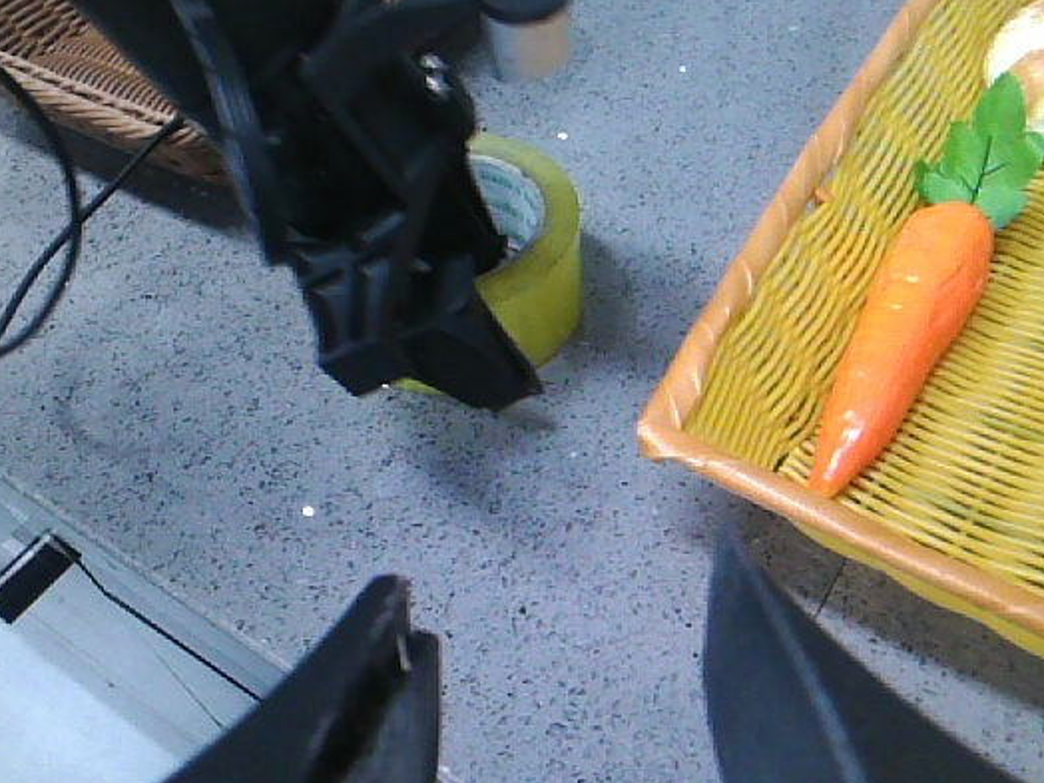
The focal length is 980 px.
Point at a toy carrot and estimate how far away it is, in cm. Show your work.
Location: (931, 279)
Edge pixels: (881, 267), (970, 311)
Apparent size = sqrt((970 - 881)^2 + (311 - 267)^2) = 99 px
Actual size ≈ 3.6 cm
Depth = focal length * actual size / apparent size = 980 * 3.6 / 99 = 35.6 cm
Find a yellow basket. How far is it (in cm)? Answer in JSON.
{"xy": [1027, 495], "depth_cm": 34.7}
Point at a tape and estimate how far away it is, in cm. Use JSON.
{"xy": [532, 293], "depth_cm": 37.4}
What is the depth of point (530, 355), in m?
0.398
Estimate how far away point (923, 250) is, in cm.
37.6
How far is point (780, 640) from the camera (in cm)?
9.2
